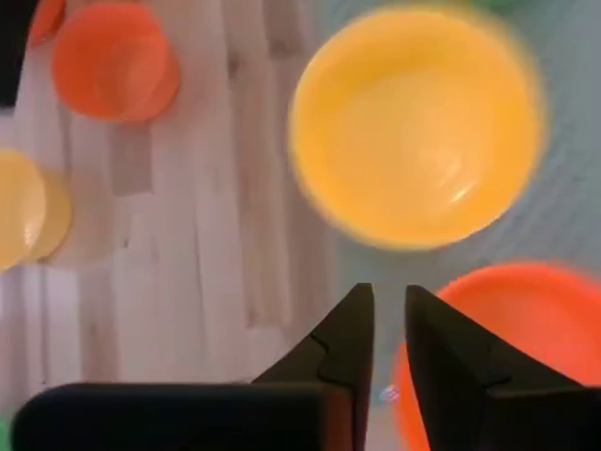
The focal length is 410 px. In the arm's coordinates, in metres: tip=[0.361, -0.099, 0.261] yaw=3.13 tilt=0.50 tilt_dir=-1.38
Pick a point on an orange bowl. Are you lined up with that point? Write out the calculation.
Orange bowl: at (589, 317)
Where the gripper would land: (392, 290)
Gap right in the picture ≈ 0.096 m
Gap up in the picture ≈ -0.010 m
Picture right, in the arm's axes = (cos(yaw), sin(yaw)) = (cos(3.13), sin(3.13)) = (-1.000, 0.012)
Picture up, in the arm's axes = (-sin(yaw), cos(yaw)) = (-0.012, -1.000)
Move = gap right × picture right + gap up × picture up = 0.096 × (-1.000, 0.012) + (-0.010) × (-0.012, -1.000) = (-0.096, 0.011) m
Target = tip + move = (0.361, -0.099) + (-0.096, 0.011) = (0.265, -0.088) m
Distance to move = √((-0.096)² + 0.011²) = 0.097 m
Lined up (within 0.02 m)? 0.097 ≥ 0.02, so no
